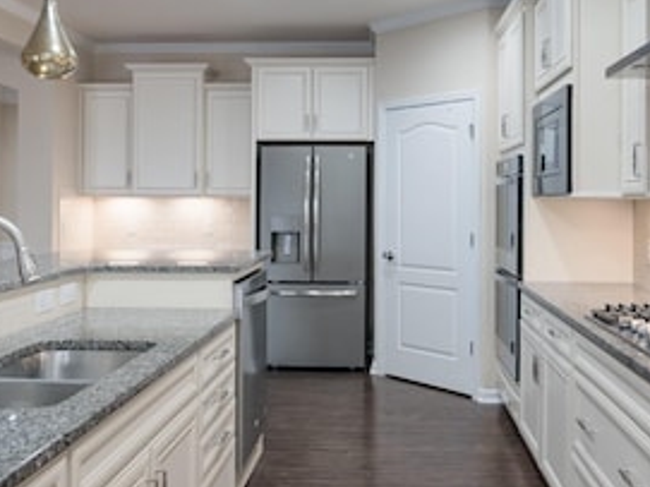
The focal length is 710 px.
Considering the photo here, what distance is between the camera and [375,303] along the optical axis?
5592 millimetres

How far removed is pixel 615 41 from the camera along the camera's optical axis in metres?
2.92

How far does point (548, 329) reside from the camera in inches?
121

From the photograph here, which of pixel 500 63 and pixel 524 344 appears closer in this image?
pixel 524 344

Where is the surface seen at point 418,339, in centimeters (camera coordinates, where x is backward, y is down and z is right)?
(-515, 69, 69)

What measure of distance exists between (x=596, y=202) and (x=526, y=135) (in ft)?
1.72

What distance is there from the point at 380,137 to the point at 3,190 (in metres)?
4.79

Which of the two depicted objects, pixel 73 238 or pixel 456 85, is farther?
pixel 73 238

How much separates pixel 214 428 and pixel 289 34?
3953mm

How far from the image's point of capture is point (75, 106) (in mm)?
5999

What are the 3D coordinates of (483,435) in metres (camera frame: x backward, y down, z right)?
(-4.02, 1.08, 0.91)

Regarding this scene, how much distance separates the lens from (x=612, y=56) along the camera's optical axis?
9.55 feet

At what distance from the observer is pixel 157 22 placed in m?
5.52

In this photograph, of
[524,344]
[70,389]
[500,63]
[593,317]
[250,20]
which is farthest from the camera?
[250,20]

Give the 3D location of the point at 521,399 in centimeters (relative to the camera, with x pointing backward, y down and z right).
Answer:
(-375, 82, 105)

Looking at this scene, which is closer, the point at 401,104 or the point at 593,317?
the point at 593,317

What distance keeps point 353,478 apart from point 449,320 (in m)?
1.75

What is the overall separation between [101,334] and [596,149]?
82.8 inches

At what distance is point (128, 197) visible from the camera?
20.9 feet

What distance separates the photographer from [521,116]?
388 cm

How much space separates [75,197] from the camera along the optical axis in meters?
6.06

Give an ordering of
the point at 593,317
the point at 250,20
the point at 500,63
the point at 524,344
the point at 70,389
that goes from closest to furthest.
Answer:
the point at 70,389 → the point at 593,317 → the point at 524,344 → the point at 500,63 → the point at 250,20

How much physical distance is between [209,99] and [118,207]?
4.31 feet
